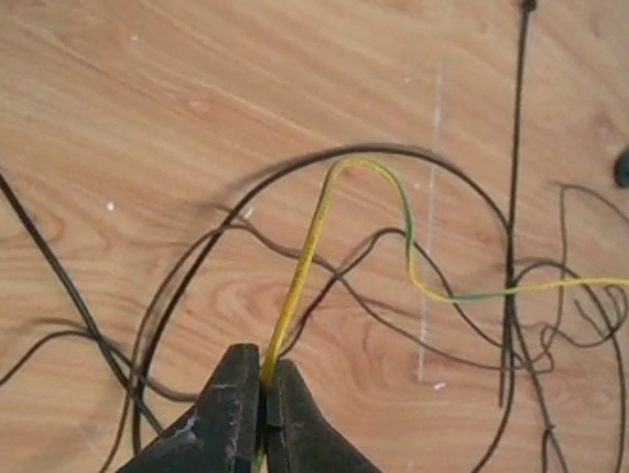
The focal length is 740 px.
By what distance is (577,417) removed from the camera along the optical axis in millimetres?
525

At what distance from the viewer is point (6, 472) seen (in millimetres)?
227

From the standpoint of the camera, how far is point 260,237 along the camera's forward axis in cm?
30.2

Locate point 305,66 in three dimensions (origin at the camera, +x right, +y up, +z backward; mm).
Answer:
(-5, 74, -326)

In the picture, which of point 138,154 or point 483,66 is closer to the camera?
point 138,154

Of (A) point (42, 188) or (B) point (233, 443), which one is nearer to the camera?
(B) point (233, 443)

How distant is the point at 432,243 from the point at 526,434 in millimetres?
163

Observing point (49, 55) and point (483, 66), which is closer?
point (49, 55)

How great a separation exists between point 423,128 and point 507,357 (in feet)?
0.518

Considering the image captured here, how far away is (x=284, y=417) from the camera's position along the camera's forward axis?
10.5 cm

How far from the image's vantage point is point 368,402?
1.176 ft

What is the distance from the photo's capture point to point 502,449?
0.452 m

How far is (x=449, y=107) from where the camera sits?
15.96 inches

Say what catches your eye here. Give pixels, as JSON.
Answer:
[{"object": "yellow-green strand", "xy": [308, 254]}]

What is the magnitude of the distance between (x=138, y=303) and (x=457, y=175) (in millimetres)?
212

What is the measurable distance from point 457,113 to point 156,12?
7.71 inches

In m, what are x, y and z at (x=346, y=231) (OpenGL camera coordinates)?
(0.014, 0.002, -0.346)

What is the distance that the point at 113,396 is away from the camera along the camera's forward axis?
256 millimetres
